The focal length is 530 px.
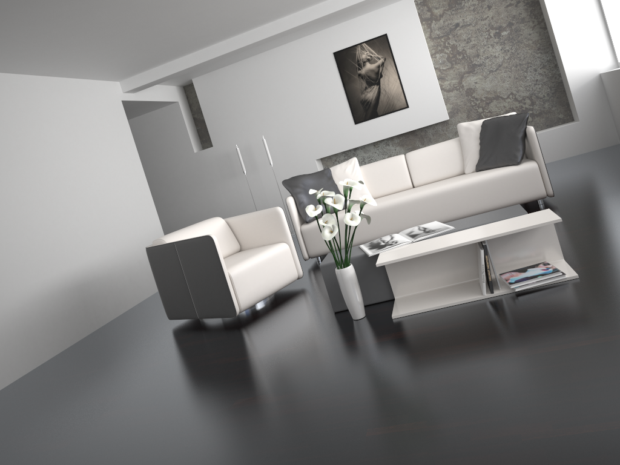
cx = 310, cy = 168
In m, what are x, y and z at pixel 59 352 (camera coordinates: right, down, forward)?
(-2.13, 1.56, 4.52)

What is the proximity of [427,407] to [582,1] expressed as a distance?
5903 millimetres

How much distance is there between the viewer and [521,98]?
6835 millimetres

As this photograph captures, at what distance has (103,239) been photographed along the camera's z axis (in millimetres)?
5438

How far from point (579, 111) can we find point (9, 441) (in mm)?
6404

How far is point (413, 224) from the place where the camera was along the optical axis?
465cm

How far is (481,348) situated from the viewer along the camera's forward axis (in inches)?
88.5

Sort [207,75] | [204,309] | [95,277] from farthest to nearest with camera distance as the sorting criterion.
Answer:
1. [207,75]
2. [95,277]
3. [204,309]

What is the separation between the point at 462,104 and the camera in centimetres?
703

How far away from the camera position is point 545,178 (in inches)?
173

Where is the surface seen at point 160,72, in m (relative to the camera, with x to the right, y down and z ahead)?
(-1.78, -1.14, 6.33)

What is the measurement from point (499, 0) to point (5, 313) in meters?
6.35

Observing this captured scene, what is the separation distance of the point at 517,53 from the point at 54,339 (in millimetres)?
6059

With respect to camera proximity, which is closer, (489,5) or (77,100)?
(77,100)

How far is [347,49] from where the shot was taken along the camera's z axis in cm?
705

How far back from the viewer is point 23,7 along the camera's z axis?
3.59m

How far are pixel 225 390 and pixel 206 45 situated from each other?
4.28 meters

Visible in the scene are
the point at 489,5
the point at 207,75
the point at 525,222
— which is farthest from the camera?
the point at 207,75

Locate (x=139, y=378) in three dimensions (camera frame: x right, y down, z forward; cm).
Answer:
(-103, 127, 322)

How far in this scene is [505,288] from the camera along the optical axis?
2.79 m

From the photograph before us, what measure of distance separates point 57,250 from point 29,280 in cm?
42

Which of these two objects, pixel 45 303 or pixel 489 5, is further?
pixel 489 5

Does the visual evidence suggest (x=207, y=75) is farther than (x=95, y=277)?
Yes
